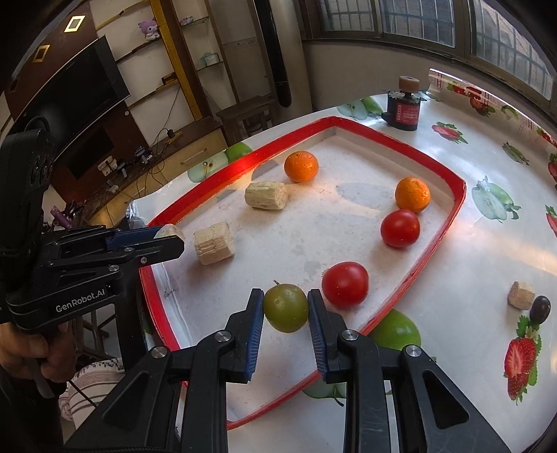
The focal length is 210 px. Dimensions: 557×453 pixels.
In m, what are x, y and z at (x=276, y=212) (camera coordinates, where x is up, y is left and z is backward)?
(0.027, 0.007, -0.210)

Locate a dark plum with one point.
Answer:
[540, 308]

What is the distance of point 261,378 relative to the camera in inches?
4.98

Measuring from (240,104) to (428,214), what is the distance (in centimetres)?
159.0

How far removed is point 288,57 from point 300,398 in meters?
1.97

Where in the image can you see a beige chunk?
(520,294)

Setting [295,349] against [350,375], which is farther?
[295,349]

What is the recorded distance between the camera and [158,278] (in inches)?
7.34

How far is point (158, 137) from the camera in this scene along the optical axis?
1556 millimetres

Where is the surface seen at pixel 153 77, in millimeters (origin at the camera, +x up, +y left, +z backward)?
(1363, 1102, -1154)

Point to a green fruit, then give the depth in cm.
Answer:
(285, 307), 11.1 cm

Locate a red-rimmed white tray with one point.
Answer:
(453, 216)

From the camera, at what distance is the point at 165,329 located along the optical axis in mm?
133

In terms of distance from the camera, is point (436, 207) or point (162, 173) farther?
point (162, 173)

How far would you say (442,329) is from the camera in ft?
0.39

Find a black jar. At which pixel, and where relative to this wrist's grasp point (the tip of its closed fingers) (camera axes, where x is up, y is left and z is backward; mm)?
(404, 110), offset (239, -187, -122)

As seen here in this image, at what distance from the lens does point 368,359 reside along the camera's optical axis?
0.202 ft

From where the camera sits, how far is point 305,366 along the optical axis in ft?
0.42

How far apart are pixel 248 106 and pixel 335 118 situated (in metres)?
1.31

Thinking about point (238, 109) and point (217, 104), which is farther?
point (217, 104)

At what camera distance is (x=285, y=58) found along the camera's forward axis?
127.8cm

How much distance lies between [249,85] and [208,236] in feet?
6.84
